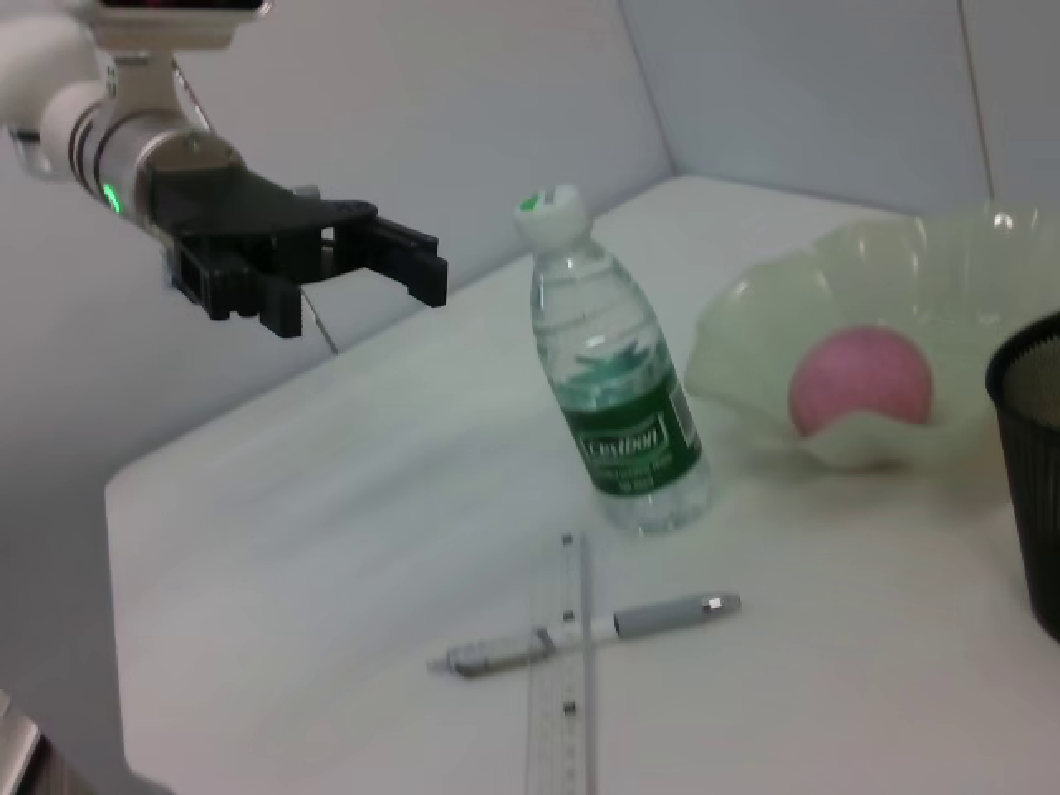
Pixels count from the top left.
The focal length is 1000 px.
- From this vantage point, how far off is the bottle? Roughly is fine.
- About 18 inches
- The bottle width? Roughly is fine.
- About 2 inches
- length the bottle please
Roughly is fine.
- About 7 inches
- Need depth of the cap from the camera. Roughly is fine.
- About 17 inches
